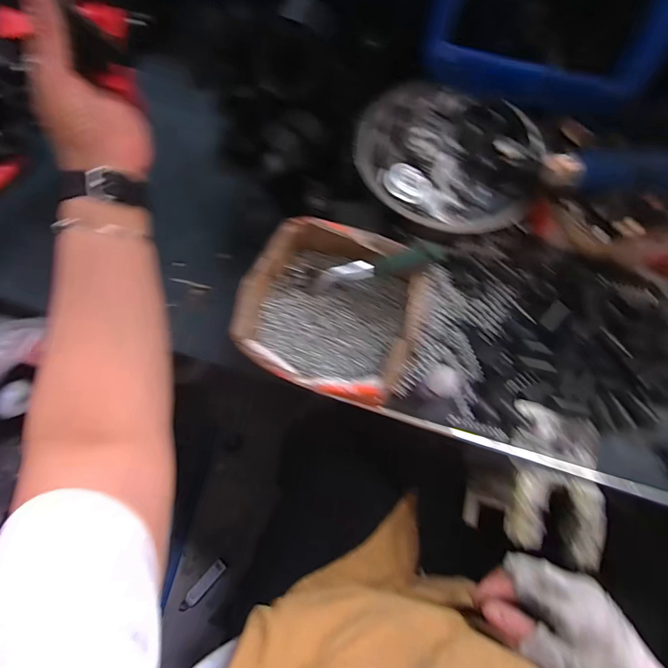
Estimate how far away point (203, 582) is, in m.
0.849
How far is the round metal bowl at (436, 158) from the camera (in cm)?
42.2
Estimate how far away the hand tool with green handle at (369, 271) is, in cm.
38.3
